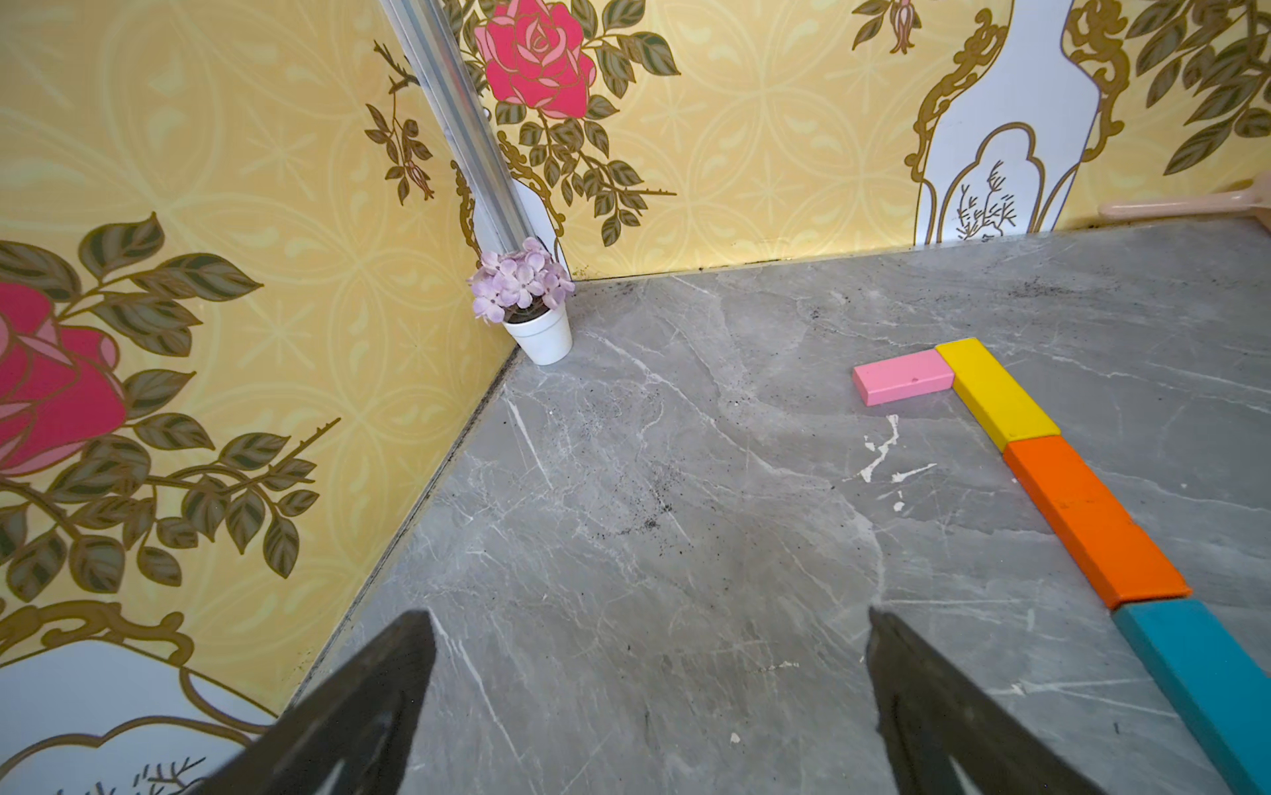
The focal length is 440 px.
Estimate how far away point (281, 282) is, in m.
0.347
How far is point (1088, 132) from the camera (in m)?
0.394
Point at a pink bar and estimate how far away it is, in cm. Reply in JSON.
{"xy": [894, 379], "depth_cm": 32.9}
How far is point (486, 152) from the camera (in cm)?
52.6
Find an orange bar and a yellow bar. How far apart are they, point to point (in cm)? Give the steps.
Orange bar: pixel (1127, 567), depth ≈ 21.3 cm
Yellow bar: pixel (1013, 418), depth ≈ 28.2 cm
Gap across the image ≈ 6.3 cm
Depth gap = 28.2 − 21.3 = 6.9 cm
Straight-line distance = √(gap across the image² + depth gap²) = √(6.3² + 6.9²) = 9.3 cm
